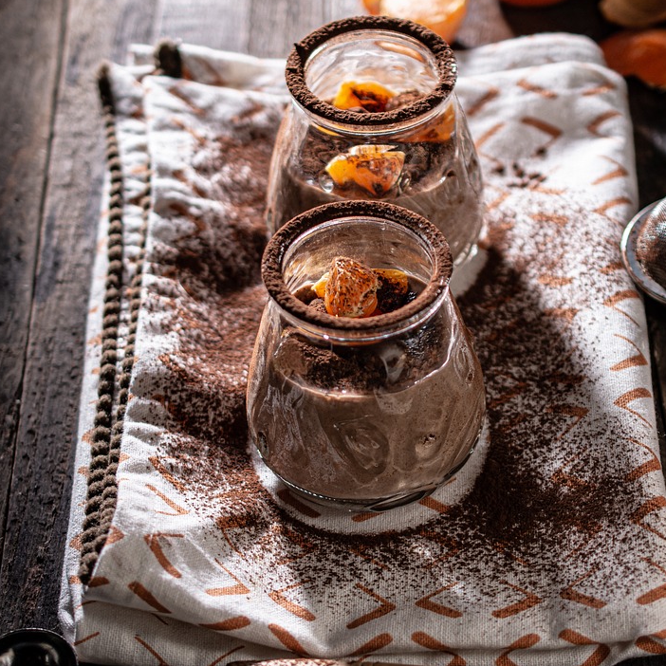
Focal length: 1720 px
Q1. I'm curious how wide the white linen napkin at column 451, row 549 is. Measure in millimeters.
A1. Maybe 199 millimeters.

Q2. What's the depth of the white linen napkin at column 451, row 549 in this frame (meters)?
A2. 0.540 meters from the camera.

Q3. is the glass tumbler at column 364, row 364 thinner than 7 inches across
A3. yes

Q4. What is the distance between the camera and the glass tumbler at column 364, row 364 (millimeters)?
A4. Depth: 500 millimeters.

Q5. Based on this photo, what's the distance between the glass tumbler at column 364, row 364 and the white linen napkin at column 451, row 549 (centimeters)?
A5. Looks like 7.5 centimeters.

